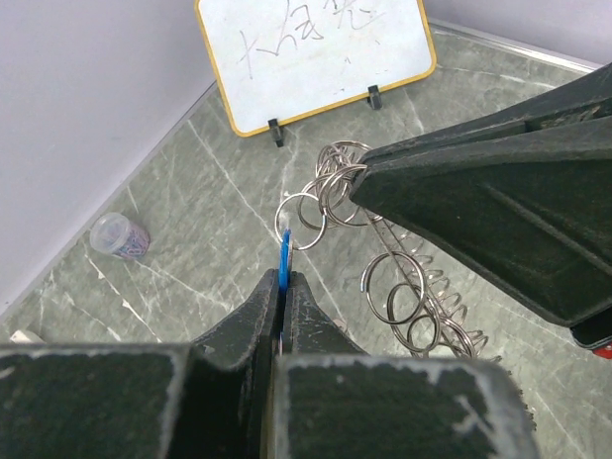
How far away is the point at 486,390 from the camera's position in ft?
0.106

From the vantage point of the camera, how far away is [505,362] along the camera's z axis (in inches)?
15.10

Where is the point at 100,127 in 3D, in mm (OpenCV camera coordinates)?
(-316, -158, 591)

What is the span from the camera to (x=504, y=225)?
0.372 ft

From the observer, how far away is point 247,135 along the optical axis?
571 mm

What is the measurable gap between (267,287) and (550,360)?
0.372 metres

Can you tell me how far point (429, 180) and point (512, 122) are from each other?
0.028 metres

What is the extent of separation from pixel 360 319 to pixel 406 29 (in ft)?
1.264

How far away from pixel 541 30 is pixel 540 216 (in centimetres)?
58.1

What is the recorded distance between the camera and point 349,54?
0.535 metres

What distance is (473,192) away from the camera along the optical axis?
0.108m

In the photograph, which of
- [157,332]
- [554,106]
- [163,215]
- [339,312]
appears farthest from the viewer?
[163,215]

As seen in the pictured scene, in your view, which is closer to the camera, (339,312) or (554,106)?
(554,106)

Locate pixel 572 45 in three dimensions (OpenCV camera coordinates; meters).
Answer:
(0.366, -0.253, 0.532)

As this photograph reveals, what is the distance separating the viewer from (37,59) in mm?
486

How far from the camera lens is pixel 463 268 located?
43.2 cm

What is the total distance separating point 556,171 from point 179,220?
540 mm

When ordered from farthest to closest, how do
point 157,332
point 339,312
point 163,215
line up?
point 163,215, point 157,332, point 339,312

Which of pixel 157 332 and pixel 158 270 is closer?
pixel 157 332

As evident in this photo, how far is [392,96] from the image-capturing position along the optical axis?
55.8 cm

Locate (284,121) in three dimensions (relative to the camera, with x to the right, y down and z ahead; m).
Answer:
(-0.031, -0.156, 0.560)

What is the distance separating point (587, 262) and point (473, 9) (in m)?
0.608
